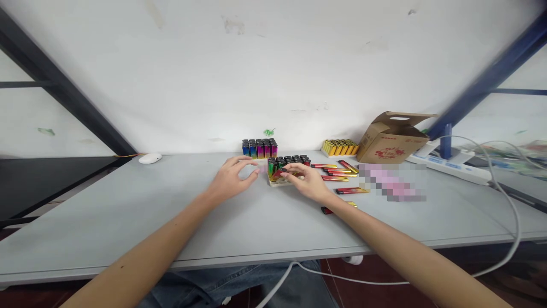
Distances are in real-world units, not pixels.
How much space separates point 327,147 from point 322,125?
0.11 meters

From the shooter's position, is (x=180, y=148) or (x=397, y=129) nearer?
(x=397, y=129)

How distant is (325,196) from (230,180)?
0.633 feet

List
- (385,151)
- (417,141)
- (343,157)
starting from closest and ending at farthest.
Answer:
(417,141) → (385,151) → (343,157)

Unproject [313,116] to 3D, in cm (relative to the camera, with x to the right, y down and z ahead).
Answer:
(12.5, -17.0, 45.9)

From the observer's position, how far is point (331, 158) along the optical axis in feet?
1.65

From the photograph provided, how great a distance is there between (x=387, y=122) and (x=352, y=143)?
128mm

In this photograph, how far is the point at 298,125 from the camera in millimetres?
476

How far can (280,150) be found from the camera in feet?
1.84

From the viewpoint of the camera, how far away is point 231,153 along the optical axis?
525 mm

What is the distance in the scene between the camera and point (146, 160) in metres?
0.46

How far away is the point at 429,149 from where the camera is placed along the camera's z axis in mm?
467

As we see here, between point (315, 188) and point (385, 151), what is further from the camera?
point (385, 151)

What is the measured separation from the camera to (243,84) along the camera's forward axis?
41.7 cm

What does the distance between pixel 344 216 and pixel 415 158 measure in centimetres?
45.4

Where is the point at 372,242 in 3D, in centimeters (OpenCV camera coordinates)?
(15.6, 18.8, 22.0)

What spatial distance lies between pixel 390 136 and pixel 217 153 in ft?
1.88

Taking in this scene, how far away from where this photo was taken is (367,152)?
0.46m

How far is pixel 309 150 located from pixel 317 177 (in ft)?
0.96

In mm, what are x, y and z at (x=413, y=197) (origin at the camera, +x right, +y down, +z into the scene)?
(331, 135, 328)

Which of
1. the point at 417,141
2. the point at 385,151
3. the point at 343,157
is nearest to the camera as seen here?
the point at 417,141

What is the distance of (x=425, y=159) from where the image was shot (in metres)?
0.47
